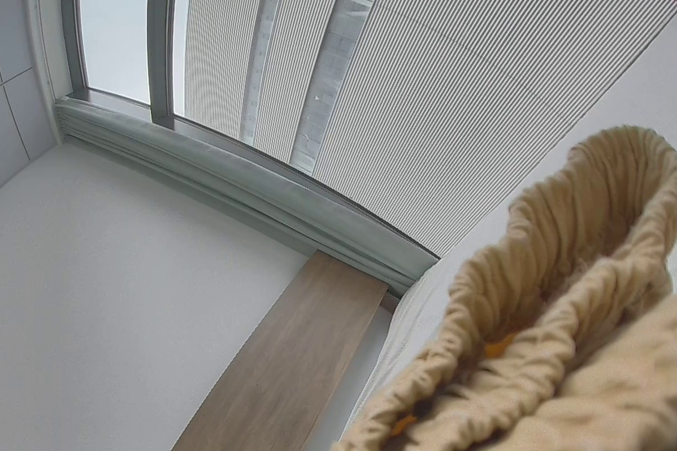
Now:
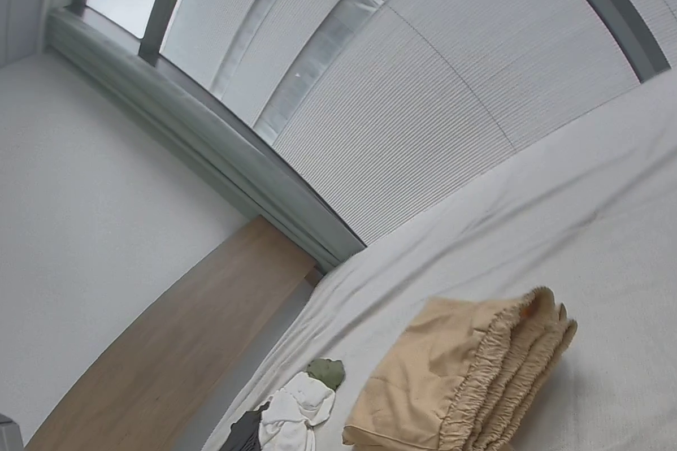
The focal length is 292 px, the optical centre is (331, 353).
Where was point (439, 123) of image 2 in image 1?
[486, 101]
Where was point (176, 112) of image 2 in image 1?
[206, 168]
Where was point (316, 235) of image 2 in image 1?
[382, 258]
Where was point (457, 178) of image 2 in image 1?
[524, 159]
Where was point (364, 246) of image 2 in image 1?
[436, 258]
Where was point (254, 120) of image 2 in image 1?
[288, 155]
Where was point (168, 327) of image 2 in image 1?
[247, 391]
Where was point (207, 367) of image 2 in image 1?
[294, 425]
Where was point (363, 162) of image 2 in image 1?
[413, 168]
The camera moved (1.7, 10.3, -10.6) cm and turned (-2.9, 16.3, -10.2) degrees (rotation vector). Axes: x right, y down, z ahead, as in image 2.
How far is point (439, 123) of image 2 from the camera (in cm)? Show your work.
In image 1: (486, 101)
Lens distortion: too large to triangulate
Depth by eye ≈ 84.2 cm
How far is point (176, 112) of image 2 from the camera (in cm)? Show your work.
In image 1: (206, 168)
Lens distortion: too large to triangulate
Depth by eye ≈ 101.4 cm
